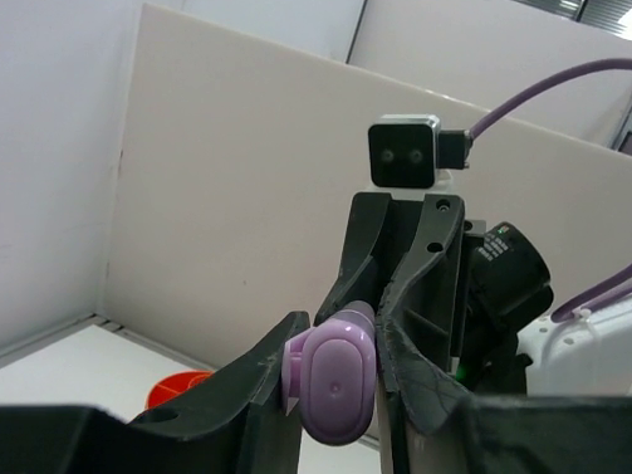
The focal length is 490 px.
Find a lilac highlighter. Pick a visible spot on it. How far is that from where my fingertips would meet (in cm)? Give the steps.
Where the fingertips would meet: at (339, 323), depth ≈ 14.9 cm
Lilac highlighter: at (328, 362), depth ≈ 10.4 cm
Ahead = object depth - fingertip depth = 10.4 - 14.9 = -4.5 cm
Right of the fingertips ≈ -0.1 cm
Down from the fingertips ≈ 0.3 cm
Straight-line distance = √(ahead² + right² + down²) = √((-4.5)² + (-0.1)² + 0.3²) = 4.5 cm
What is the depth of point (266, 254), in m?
0.84
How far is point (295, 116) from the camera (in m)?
0.77
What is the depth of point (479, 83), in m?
1.82
